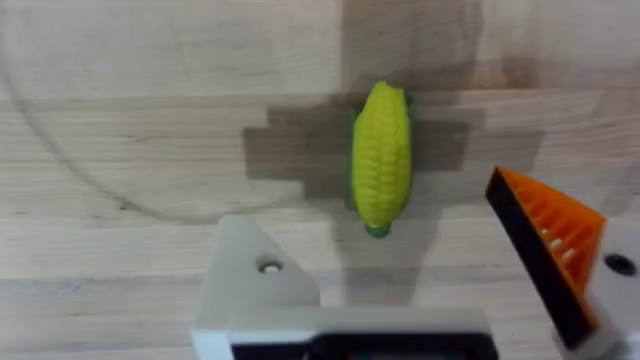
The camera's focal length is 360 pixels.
Euclidean distance pixel (558, 133) to the yellow corn cob at (381, 164): 11.5 centimeters
farther object (the yellow corn cob at (381, 164) | pixel (525, 313)): pixel (525, 313)
lens-to-pixel (395, 246) distance: 25.2 centimeters
camera range to pixel (558, 133): 21.9 centimeters
